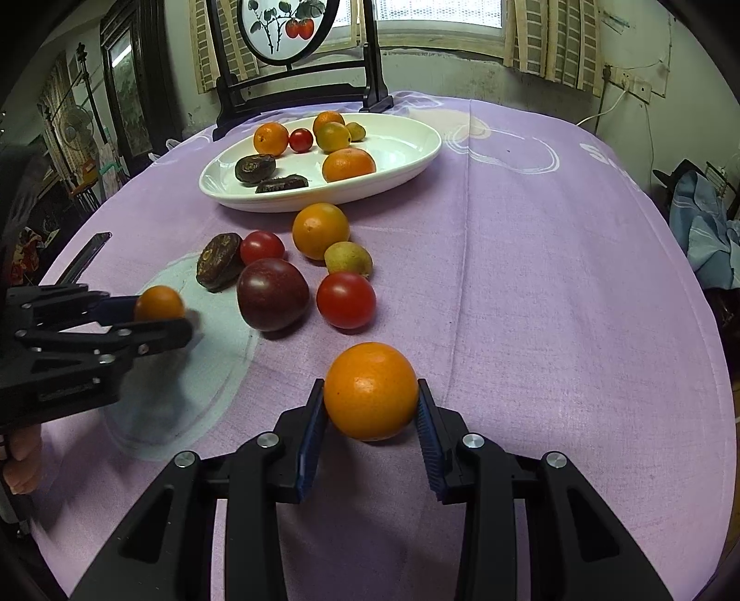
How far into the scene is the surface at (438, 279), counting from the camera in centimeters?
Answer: It's about 16.7 cm away.
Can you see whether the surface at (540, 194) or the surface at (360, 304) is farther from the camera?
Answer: It would be the surface at (540, 194).
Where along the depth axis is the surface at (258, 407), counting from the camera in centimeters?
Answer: About 12.7 cm from the camera.
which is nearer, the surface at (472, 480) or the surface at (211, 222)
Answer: Going with the surface at (472, 480).
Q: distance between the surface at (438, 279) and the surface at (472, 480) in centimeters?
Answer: Roughly 12.3 cm in a straight line.
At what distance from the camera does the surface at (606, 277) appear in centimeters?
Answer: Roughly 15.3 cm from the viewpoint.
